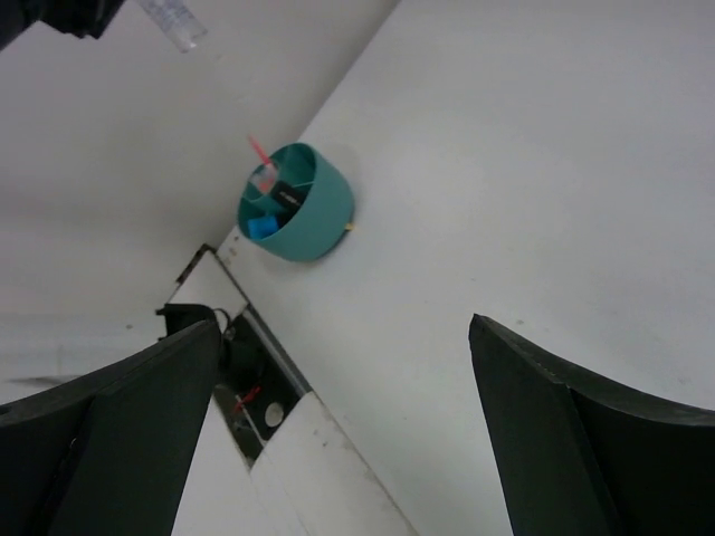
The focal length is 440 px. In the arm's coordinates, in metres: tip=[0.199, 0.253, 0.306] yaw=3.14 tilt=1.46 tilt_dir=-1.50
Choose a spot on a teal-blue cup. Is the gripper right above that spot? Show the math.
Teal-blue cup: pixel (314, 231)
Going straight down, the gripper lands at: (567, 452)
Gap right in the picture ≈ -0.219 m
Gap up in the picture ≈ 0.277 m
Picture right, in the arm's axes = (cos(yaw), sin(yaw)) = (cos(3.14), sin(3.14)) = (-1.000, 0.002)
Picture up, in the arm's axes = (-sin(yaw), cos(yaw)) = (-0.002, -1.000)
Move = gap right × picture right + gap up × picture up = -0.219 × (-1.000, 0.002) + 0.277 × (-0.002, -1.000) = (0.218, -0.277) m
Goal = tip + move = (0.199, 0.253) + (0.218, -0.277) = (0.417, -0.024) m
Distance to move = √(0.218² + (-0.277)²) = 0.352 m
Lined up (within 0.02 m)? 0.352 ≥ 0.02, so no
